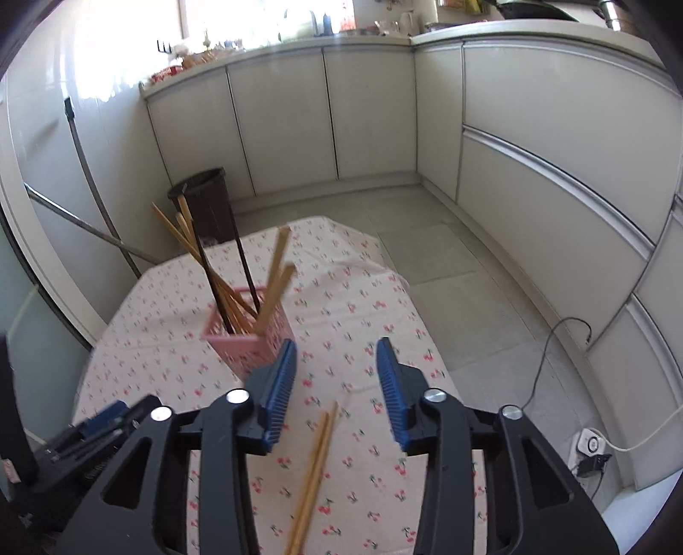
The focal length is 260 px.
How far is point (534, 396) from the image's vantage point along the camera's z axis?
0.45 meters

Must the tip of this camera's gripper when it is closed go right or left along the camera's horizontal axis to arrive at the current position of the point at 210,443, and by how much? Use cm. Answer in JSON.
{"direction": "left", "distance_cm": 3.5}

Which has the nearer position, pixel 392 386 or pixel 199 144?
pixel 392 386

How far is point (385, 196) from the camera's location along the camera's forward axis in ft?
3.97

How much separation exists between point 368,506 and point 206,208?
1000mm

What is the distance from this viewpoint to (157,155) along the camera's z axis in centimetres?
88.4

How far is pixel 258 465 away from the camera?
22.6cm

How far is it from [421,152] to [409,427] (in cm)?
128.7

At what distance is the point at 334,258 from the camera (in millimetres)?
454

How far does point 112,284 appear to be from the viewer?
587 mm

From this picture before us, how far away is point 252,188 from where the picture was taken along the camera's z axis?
114.3cm

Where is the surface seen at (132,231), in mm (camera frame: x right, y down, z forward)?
(-727, -182, 714)

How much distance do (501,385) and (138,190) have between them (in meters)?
1.32

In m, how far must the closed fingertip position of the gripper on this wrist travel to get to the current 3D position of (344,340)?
0.21

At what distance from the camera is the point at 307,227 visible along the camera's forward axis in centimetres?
54.3

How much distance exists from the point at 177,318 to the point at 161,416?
0.40 meters

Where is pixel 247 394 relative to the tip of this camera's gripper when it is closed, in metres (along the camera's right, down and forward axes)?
(-0.031, 0.001, -0.051)

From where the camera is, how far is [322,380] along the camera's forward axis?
0.30m

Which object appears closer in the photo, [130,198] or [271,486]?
[271,486]

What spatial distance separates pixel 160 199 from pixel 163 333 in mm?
847

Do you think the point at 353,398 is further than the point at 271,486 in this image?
Yes

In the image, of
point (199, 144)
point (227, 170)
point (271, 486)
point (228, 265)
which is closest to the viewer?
point (271, 486)

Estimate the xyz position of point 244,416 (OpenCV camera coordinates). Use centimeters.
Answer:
(-2.9, 4.3, 7.2)

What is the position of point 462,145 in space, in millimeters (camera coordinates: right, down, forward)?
(443, -481, 758)

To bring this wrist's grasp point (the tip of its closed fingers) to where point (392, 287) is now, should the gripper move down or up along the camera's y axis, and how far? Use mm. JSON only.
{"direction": "up", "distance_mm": 28}

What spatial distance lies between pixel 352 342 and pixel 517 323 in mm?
554

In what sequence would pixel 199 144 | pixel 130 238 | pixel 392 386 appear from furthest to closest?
pixel 199 144 → pixel 130 238 → pixel 392 386
